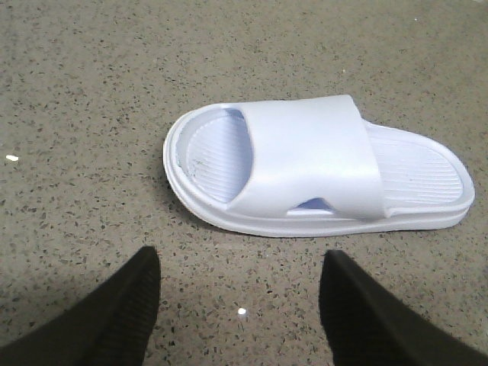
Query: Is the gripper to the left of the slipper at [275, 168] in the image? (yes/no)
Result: Yes
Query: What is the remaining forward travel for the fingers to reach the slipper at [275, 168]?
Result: ~10.4 centimetres
